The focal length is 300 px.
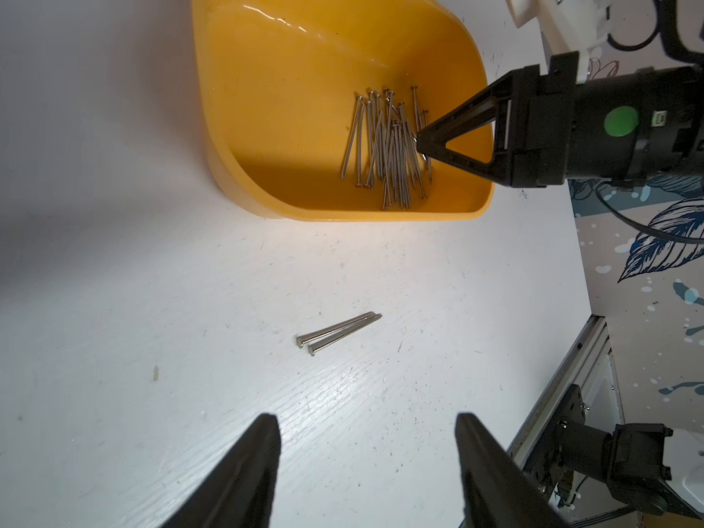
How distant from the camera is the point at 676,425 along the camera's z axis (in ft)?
1.924

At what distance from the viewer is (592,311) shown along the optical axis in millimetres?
643

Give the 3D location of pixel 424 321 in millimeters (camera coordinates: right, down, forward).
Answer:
(76, 55, 301)

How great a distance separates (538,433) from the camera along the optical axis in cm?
41.8

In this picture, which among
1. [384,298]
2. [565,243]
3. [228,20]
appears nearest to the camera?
[228,20]

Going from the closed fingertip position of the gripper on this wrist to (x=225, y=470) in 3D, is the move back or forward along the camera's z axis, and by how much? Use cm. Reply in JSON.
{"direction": "back", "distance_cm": 2.2}

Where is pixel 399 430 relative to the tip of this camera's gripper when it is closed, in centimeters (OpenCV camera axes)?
(3.9, 9.6, 18.0)

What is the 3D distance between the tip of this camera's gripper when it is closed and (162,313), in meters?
0.143

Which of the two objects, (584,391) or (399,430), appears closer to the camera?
(399,430)

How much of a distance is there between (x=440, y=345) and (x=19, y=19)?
35.9 cm

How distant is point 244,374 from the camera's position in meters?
0.202

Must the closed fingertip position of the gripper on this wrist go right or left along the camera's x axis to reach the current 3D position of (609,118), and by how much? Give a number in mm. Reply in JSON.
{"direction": "right", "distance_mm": 131}

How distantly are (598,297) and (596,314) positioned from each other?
4.0 cm

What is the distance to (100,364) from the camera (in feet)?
0.534

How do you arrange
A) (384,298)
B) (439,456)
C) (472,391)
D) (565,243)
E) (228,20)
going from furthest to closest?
(565,243) → (472,391) → (439,456) → (384,298) → (228,20)

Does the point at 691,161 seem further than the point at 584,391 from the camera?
No

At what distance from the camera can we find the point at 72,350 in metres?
0.157

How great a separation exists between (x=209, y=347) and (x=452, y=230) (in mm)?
264

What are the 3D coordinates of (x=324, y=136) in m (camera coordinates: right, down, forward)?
(-0.022, -0.097, 0.241)

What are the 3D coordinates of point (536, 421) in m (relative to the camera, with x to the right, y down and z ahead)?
(0.274, 0.218, 0.425)

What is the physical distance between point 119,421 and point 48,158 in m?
0.130

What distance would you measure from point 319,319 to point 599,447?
44.6 centimetres

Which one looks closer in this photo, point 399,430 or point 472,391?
point 399,430

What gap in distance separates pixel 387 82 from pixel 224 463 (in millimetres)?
302

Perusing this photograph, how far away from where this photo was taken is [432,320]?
1.010 feet

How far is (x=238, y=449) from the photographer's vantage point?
8.0 centimetres

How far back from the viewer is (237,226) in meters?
0.203
